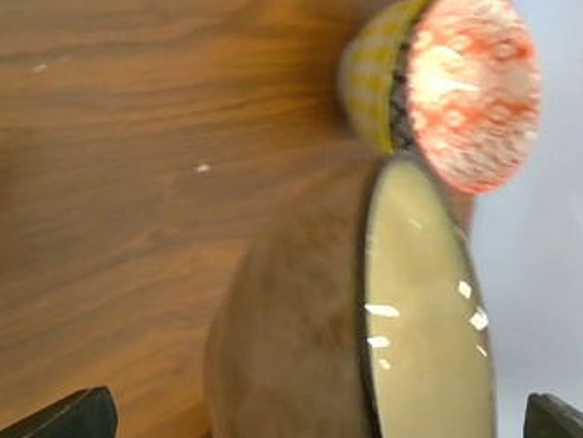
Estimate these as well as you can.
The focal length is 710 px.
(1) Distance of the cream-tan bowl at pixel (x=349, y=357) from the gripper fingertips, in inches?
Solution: I'd put it at 0.6 inches.
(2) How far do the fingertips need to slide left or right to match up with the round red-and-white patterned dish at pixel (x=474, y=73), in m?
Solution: Approximately 0.088 metres to the right.
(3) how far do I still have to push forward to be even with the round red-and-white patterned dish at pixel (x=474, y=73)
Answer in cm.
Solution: Around 32.7 centimetres forward.
